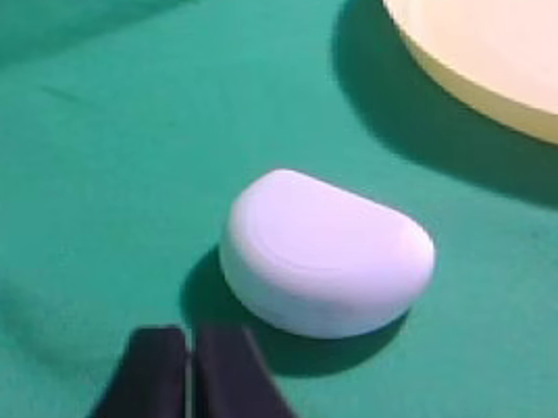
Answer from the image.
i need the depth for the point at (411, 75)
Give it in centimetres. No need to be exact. 37 cm.
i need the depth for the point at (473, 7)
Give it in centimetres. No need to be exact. 39 cm.
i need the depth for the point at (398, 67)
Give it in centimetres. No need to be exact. 38 cm.
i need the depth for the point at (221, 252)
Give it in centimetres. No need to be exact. 31 cm.
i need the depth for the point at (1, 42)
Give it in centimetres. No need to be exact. 41 cm.
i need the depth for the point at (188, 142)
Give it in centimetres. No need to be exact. 36 cm.
